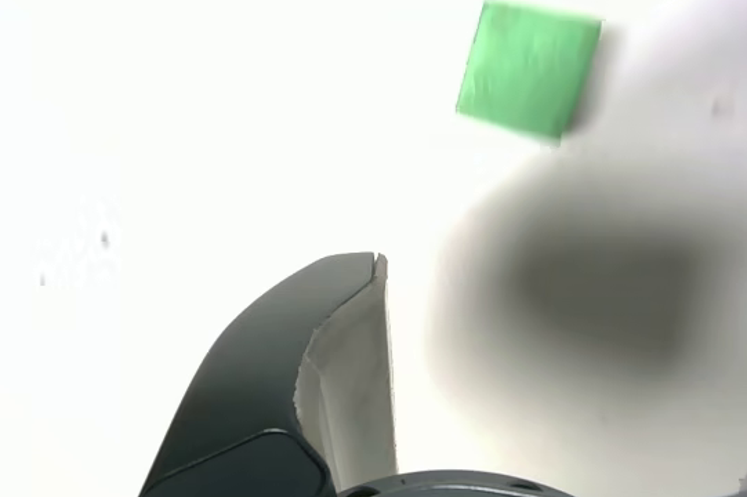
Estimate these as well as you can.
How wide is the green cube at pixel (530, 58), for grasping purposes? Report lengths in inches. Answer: approx. 1.6 in
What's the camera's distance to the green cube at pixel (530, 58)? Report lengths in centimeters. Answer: approx. 18.2 cm
